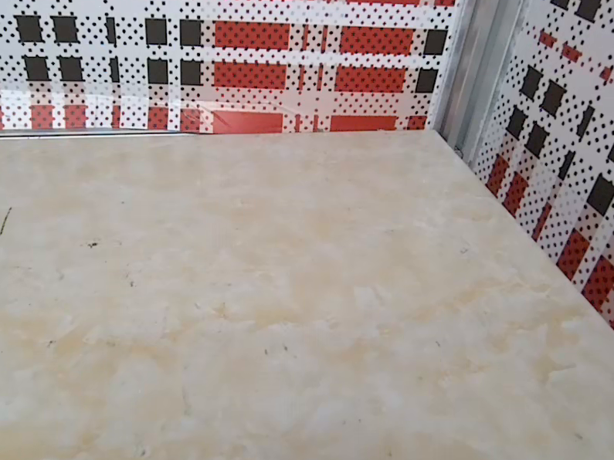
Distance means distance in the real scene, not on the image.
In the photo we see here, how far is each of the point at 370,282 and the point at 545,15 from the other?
0.873ft

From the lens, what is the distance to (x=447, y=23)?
492mm

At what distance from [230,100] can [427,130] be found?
0.610 ft

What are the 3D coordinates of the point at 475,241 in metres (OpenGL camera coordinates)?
(0.112, -0.007, -0.373)

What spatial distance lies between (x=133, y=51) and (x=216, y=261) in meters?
0.237

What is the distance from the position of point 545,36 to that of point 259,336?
13.17 inches

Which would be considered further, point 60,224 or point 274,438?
point 60,224

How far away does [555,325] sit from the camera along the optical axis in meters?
0.317

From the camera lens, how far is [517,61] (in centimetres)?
47.6

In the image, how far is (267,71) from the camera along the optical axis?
1.583ft

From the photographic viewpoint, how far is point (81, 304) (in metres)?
0.275

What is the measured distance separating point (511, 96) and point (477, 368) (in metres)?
0.285

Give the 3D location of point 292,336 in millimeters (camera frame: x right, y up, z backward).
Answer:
(-9, -54, -279)

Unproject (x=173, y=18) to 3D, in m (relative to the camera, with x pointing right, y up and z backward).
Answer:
(-0.119, 0.174, -0.445)

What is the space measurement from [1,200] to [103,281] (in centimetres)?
11.4

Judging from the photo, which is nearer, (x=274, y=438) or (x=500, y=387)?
(x=274, y=438)

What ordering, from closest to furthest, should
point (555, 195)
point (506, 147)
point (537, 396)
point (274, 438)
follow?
point (274, 438)
point (537, 396)
point (555, 195)
point (506, 147)

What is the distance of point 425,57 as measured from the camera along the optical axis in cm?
50.4

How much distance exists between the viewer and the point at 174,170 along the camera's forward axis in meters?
0.396

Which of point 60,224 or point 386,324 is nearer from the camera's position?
point 386,324

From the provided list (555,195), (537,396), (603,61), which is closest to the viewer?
(537,396)

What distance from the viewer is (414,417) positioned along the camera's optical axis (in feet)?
0.826

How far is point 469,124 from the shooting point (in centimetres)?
52.3
